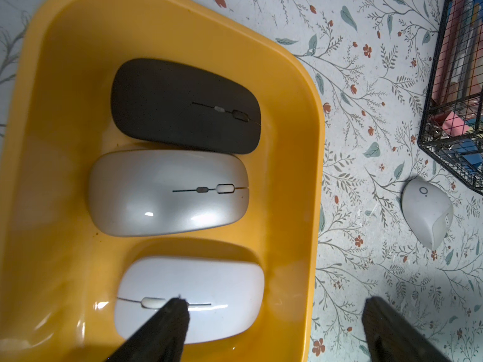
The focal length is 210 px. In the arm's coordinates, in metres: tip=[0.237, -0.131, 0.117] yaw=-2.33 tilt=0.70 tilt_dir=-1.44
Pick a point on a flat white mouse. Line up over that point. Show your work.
Flat white mouse: pixel (200, 287)
Where the gripper would land: (225, 263)
Gap right in the image ≈ -0.018 m
Gap up in the image ≈ -0.013 m
Image right, in the arm's axes = (cos(yaw), sin(yaw)) = (cos(-2.33), sin(-2.33)) = (-0.688, -0.725)
Image up, in the arm's axes = (-sin(yaw), cos(yaw)) = (0.725, -0.688)
Move = gap right × image right + gap up × image up = -0.018 × (-0.688, -0.725) + (-0.013) × (0.725, -0.688) = (0.003, 0.022) m
Target = tip + move = (0.237, -0.131) + (0.003, 0.022) = (0.240, -0.109) m
Length of the move = √(0.003² + 0.022²) = 0.022 m
Lined up to begin with (within 0.02 m)? 0.022 ≥ 0.02, so no
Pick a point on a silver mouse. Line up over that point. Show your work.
Silver mouse: pixel (167, 192)
Where the gripper would land: (225, 263)
Gap right in the image ≈ -0.041 m
Gap up in the image ≈ 0.051 m
Image right, in the arm's axes = (cos(yaw), sin(yaw)) = (cos(-2.33), sin(-2.33)) = (-0.688, -0.725)
Image up, in the arm's axes = (-sin(yaw), cos(yaw)) = (0.725, -0.688)
Move = gap right × image right + gap up × image up = -0.041 × (-0.688, -0.725) + 0.051 × (0.725, -0.688) = (0.065, -0.005) m
Target = tip + move = (0.237, -0.131) + (0.065, -0.005) = (0.302, -0.136) m
Length of the move = √(0.065² + (-0.005)²) = 0.065 m
Lined up to begin with (within 0.02 m)? 0.065 ≥ 0.02, so no
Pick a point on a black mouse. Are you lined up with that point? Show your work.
Black mouse: pixel (183, 104)
Where the gripper would land: (225, 263)
Gap right in the image ≈ -0.032 m
Gap up in the image ≈ 0.110 m
Image right, in the arm's axes = (cos(yaw), sin(yaw)) = (cos(-2.33), sin(-2.33)) = (-0.688, -0.725)
Image up, in the arm's axes = (-sin(yaw), cos(yaw)) = (0.725, -0.688)
Move = gap right × image right + gap up × image up = -0.032 × (-0.688, -0.725) + 0.110 × (0.725, -0.688) = (0.102, -0.052) m
Target = tip + move = (0.237, -0.131) + (0.102, -0.052) = (0.339, -0.183) m
Length of the move = √(0.102² + (-0.052)²) = 0.114 m
Lined up (within 0.02 m)? 0.114 ≥ 0.02, so no
